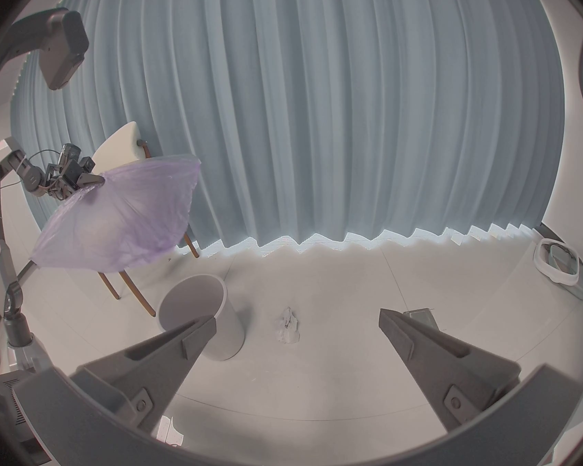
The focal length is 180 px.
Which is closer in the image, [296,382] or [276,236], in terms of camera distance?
[296,382]

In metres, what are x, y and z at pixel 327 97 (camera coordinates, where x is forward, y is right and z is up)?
(0.580, 0.136, 0.523)

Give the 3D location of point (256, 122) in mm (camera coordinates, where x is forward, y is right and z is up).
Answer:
(679, -151, 469)

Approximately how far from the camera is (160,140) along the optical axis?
673 millimetres

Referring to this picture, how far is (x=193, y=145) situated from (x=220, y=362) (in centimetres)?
86.2

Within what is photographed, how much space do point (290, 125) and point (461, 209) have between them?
1.009m

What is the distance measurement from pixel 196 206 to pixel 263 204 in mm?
389

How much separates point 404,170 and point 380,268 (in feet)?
1.575

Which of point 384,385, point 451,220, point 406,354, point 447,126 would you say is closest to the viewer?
point 406,354

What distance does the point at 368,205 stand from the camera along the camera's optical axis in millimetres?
834

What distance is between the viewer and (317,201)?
0.893 meters

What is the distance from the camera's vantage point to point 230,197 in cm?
90.1

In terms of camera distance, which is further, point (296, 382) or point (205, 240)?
point (205, 240)

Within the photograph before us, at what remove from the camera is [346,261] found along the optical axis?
2.791 ft

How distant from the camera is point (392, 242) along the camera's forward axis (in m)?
0.911

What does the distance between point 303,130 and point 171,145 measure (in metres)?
0.630

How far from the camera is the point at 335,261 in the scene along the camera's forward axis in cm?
86.2

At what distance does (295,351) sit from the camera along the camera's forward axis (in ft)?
1.706

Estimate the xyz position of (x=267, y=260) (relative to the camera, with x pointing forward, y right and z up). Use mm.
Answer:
(935, -127, -145)

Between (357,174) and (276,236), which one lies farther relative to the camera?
(276,236)

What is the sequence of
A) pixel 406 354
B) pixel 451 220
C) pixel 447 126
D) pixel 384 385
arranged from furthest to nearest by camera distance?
pixel 451 220, pixel 447 126, pixel 384 385, pixel 406 354

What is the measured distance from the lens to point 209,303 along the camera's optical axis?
59.1 cm

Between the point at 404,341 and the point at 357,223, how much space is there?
0.891 metres
